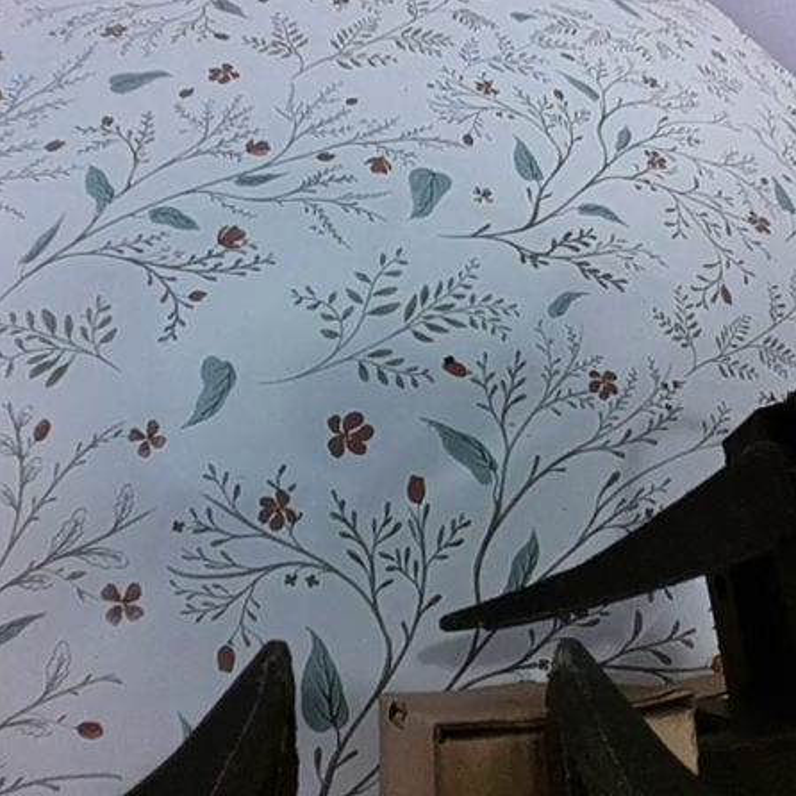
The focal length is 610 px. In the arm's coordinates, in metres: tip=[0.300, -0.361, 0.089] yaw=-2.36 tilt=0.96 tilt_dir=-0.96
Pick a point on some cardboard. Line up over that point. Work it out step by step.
Cardboard: at (448, 743)
Spot straight below the gripper: (354, 670)
Error right in the picture ≈ 0.006 m
Error up in the picture ≈ -0.013 m
Picture right, in the arm's axes = (cos(yaw), sin(yaw)) = (cos(-2.36), sin(-2.36)) = (-0.710, -0.704)
Picture up, in the arm's axes = (-sin(yaw), cos(yaw)) = (0.704, -0.710)
Move = error right × picture right + error up × picture up = 0.006 × (-0.710, -0.704) + (-0.013) × (0.704, -0.710) = (-0.013, 0.005) m
Goal = tip + move = (0.300, -0.361) + (-0.013, 0.005) = (0.287, -0.356) m
Length of the move = √((-0.013)² + 0.005²) = 0.014 m
Lined up to begin with (within 0.02 m)? 0.014 < 0.02, so yes
